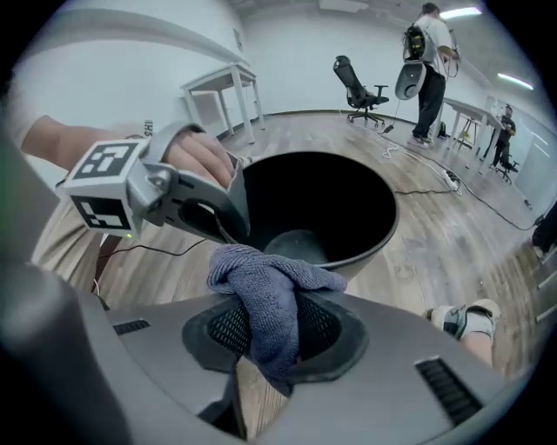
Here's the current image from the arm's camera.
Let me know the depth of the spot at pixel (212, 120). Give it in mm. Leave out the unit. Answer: 1385
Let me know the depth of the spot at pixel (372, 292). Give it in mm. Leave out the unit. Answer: 257
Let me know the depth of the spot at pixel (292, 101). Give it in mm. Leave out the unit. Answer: 2576
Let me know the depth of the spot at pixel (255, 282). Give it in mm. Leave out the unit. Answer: 74
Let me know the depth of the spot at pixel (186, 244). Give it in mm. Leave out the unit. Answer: 433
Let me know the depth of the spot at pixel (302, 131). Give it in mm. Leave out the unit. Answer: 1324
